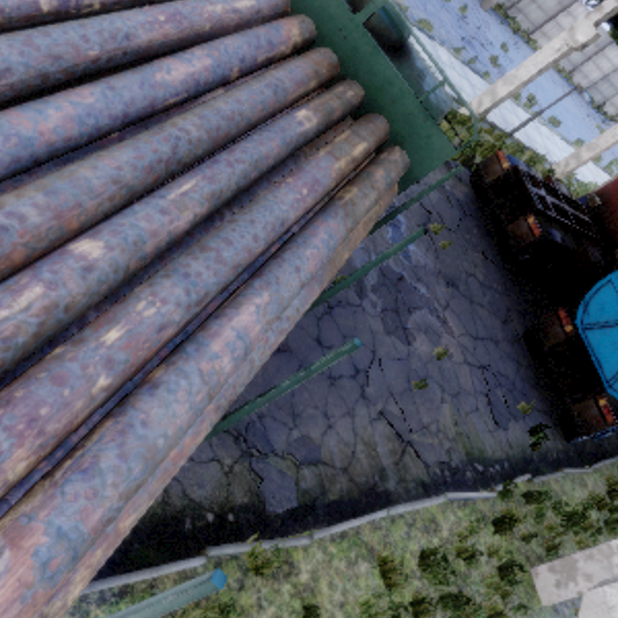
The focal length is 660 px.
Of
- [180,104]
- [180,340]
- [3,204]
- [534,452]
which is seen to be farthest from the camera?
[534,452]

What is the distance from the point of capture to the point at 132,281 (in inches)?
153

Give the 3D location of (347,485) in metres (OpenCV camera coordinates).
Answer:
(0.60, 2.33, 9.24)

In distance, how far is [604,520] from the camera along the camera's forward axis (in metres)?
14.0

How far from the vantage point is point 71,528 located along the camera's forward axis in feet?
9.27

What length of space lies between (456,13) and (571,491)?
21117mm

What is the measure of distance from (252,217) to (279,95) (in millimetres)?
1417

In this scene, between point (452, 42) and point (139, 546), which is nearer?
point (139, 546)

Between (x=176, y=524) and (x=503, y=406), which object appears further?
(x=503, y=406)

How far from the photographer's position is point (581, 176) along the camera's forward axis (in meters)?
29.5

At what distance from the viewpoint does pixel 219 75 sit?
488 centimetres

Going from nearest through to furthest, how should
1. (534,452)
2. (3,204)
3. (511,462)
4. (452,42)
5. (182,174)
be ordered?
1. (3,204)
2. (182,174)
3. (511,462)
4. (534,452)
5. (452,42)

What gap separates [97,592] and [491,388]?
8.81m

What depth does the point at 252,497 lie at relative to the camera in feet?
26.6

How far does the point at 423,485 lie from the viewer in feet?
34.0

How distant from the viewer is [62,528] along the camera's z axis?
2.80 metres

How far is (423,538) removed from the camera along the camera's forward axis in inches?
386

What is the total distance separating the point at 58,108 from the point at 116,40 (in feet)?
2.65

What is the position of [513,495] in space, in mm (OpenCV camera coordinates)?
(3836, 3377, 12037)

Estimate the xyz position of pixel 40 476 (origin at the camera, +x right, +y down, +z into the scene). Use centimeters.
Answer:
(-111, 69, 315)

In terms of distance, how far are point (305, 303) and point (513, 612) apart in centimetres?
727

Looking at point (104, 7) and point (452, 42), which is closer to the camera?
point (104, 7)

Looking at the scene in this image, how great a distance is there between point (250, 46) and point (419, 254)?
9091 mm
